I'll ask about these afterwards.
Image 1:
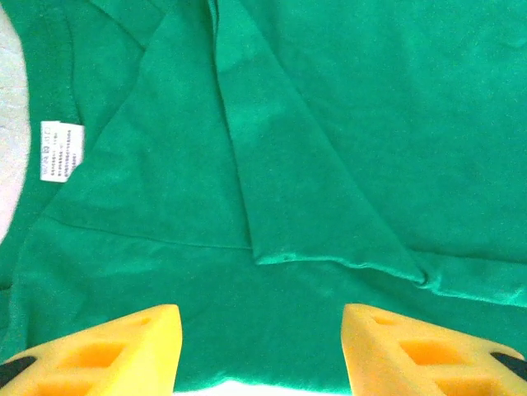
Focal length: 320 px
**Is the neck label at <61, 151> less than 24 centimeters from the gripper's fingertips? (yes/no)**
Yes

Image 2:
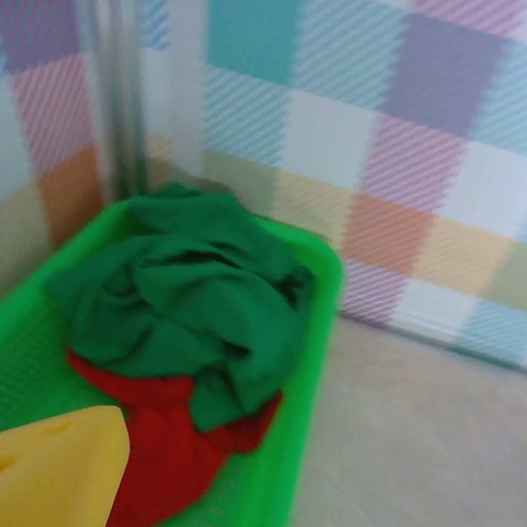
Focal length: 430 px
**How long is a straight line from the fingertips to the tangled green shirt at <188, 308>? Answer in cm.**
28.6 centimeters

